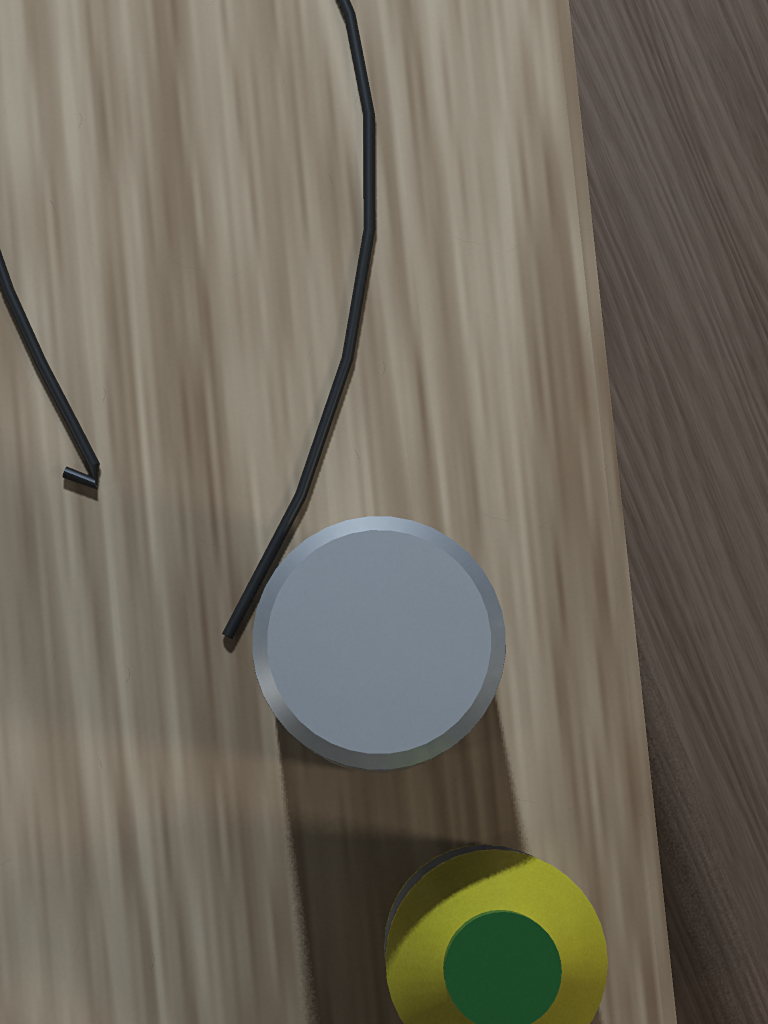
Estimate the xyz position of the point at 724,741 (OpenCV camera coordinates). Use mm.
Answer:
(181, 122, 1435)

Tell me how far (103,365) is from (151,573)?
0.066m

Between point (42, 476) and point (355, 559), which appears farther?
point (42, 476)

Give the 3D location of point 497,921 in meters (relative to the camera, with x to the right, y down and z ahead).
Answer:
(0.029, 0.105, 0.691)

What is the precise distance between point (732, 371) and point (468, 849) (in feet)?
2.392

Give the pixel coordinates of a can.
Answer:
[379,643]

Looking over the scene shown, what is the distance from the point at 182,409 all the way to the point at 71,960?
0.557 ft

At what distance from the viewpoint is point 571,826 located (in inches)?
32.09

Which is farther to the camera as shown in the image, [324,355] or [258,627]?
[324,355]

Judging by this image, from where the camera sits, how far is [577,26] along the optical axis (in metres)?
1.475

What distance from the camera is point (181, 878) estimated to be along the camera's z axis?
0.813 metres

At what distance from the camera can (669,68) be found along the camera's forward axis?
4.832 ft

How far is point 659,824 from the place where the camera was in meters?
1.431

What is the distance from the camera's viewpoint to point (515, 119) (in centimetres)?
83.7

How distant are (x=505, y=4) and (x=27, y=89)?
5.94 inches

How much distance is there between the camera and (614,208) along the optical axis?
146.5 cm

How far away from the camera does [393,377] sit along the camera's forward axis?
82.9cm
